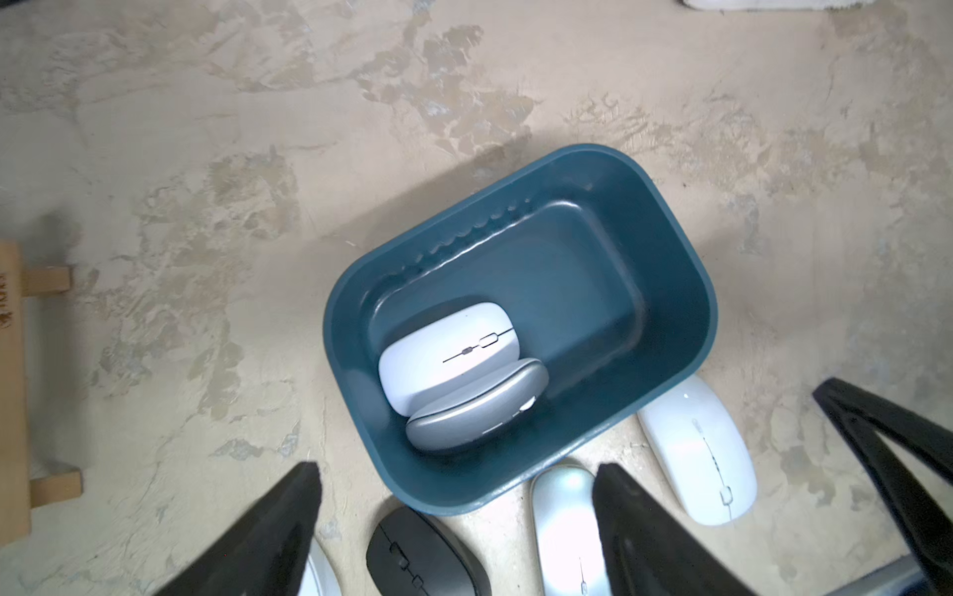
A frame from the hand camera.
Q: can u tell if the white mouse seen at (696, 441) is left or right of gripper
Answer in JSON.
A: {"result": "right"}
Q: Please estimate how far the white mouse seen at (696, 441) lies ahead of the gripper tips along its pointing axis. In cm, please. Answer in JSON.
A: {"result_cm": 10.7}
